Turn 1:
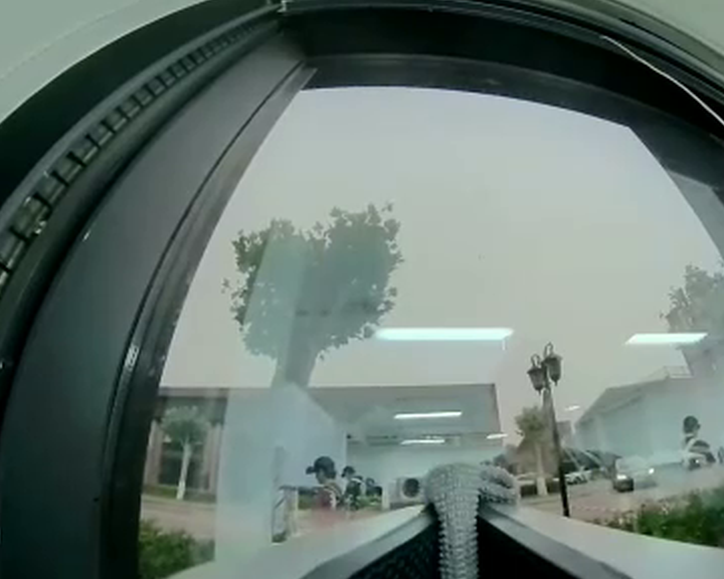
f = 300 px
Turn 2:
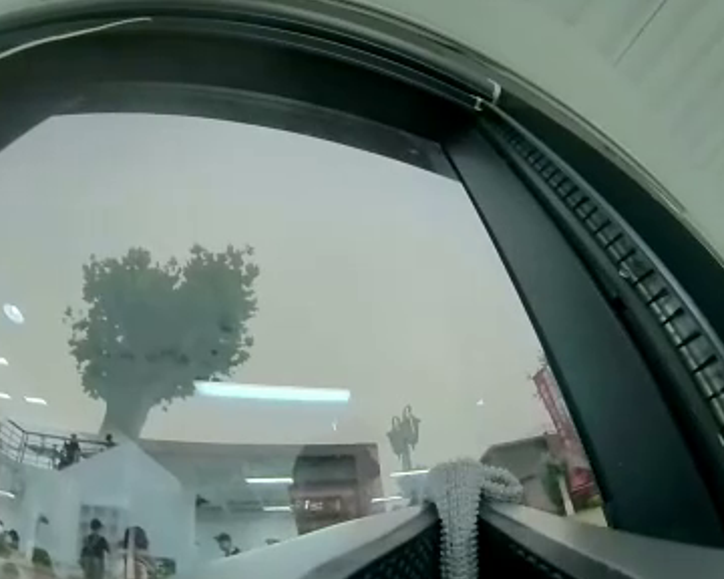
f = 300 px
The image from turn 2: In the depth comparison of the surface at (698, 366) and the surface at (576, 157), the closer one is the surface at (698, 366).
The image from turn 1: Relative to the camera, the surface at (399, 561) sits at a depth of 0.060 meters.
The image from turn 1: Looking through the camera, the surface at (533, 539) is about 0.052 meters away.
